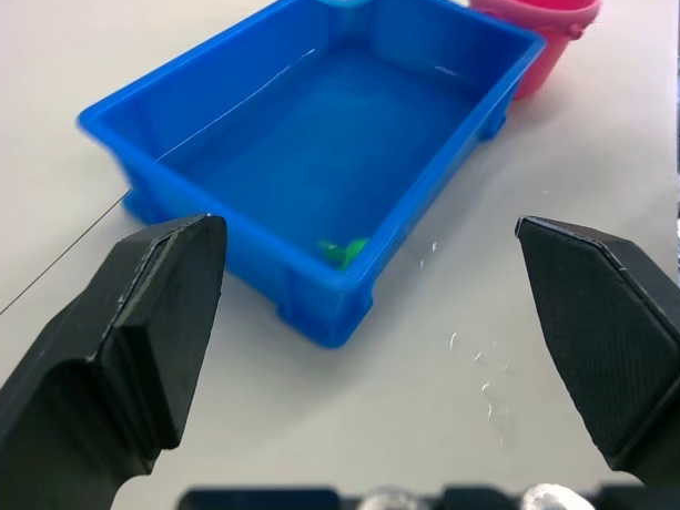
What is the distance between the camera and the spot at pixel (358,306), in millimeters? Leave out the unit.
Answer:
211
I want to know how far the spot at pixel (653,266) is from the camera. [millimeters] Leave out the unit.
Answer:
67
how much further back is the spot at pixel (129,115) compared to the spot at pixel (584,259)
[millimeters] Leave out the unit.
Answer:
148
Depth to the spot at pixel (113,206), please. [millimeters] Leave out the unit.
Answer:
248
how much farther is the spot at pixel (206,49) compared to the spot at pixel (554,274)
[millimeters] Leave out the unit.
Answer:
164
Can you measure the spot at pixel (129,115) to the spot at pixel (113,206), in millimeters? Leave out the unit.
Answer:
56
